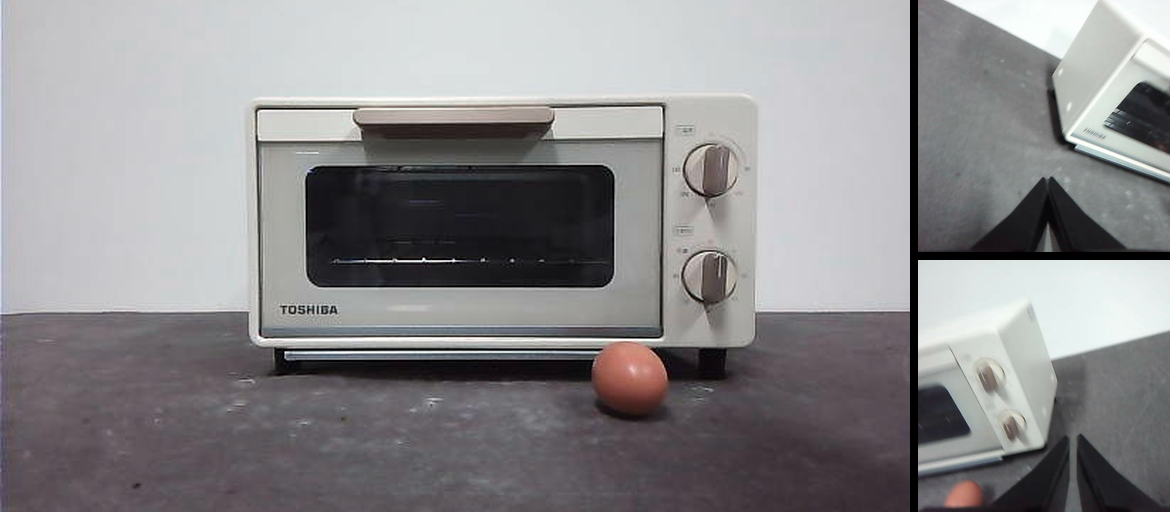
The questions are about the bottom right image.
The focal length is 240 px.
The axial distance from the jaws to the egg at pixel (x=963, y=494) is 4.8 inches.
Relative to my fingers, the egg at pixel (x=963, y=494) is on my left.
